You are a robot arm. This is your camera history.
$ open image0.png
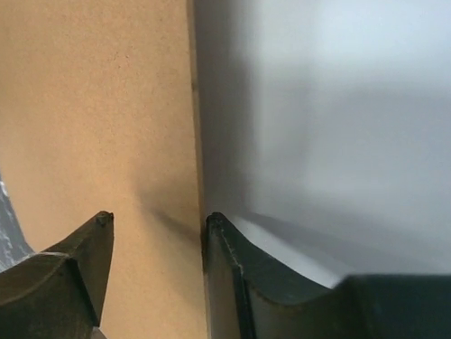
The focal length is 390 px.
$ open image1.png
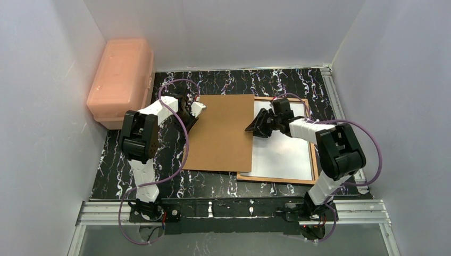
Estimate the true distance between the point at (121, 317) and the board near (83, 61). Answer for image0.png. 0.177 metres
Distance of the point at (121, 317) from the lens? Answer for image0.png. 0.261 metres
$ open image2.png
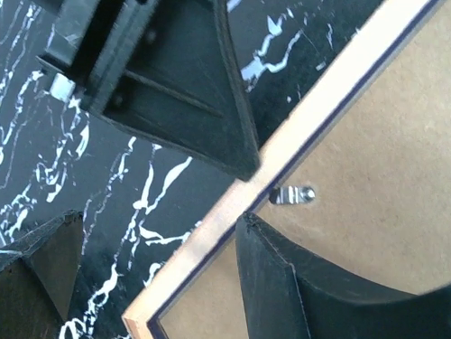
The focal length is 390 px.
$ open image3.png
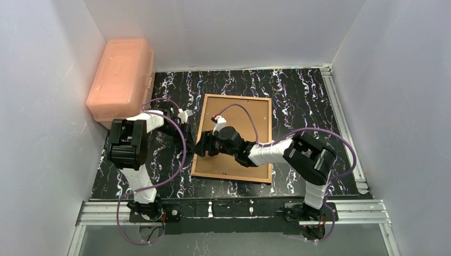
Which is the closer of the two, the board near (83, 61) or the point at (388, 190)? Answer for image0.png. the point at (388, 190)
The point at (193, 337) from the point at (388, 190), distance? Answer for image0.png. 0.121 metres
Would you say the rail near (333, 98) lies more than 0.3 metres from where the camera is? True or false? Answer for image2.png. false
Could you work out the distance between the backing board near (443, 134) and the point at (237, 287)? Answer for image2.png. 0.112 metres
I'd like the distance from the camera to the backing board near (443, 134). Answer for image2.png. 0.160 metres
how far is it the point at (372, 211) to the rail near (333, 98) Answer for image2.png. 0.051 metres
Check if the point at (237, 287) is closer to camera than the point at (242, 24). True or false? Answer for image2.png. true
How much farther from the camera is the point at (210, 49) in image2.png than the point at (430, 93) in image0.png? 0.052 metres
